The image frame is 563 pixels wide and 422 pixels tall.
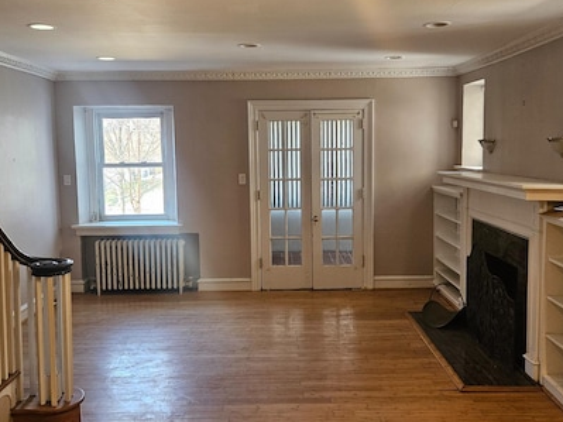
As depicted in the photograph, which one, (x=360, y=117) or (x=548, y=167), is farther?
(x=360, y=117)

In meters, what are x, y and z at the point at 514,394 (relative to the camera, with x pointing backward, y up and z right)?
(-3.74, -1.20, 1.52)

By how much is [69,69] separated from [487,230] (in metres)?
4.48

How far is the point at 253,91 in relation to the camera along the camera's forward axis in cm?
635

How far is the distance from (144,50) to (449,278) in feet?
12.3

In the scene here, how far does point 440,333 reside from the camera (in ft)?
16.1

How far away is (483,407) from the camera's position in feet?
11.7

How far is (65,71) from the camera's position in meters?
6.17

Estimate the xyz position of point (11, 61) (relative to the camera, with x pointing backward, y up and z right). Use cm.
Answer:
(-518, 137, -246)

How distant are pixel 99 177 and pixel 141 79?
124 cm

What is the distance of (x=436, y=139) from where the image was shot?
6.39 m

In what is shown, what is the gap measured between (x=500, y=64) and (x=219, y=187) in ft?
10.4

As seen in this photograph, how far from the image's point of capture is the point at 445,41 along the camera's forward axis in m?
4.59

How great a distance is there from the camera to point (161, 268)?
6403 millimetres

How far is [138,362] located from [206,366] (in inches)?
21.6

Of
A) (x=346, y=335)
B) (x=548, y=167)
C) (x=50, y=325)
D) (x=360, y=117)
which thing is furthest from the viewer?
(x=360, y=117)

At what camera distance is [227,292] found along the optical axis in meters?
6.49

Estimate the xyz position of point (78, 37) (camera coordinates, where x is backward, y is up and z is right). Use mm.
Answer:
(-4209, 1287, -1507)

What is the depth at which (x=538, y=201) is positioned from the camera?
3694 millimetres

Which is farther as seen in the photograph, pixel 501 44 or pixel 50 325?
pixel 501 44

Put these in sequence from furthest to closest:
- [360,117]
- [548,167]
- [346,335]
[360,117] → [346,335] → [548,167]

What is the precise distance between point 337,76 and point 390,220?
1715 mm

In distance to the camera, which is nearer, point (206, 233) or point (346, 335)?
point (346, 335)
